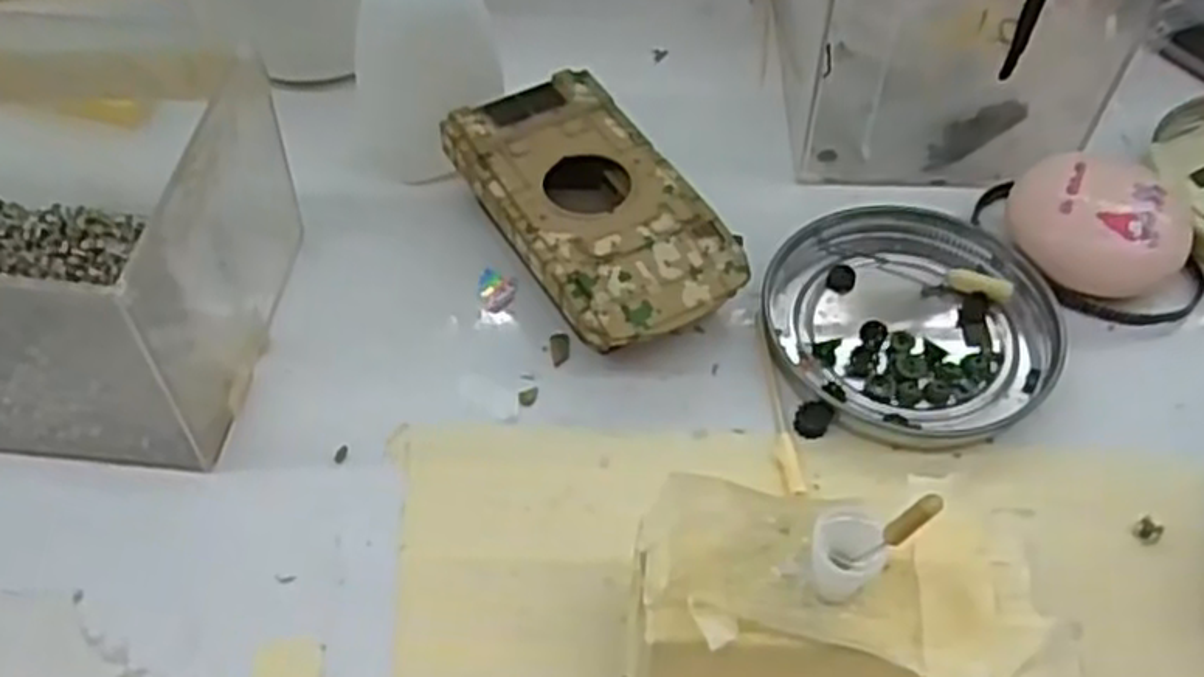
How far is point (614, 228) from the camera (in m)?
0.296
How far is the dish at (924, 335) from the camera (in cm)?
29.6
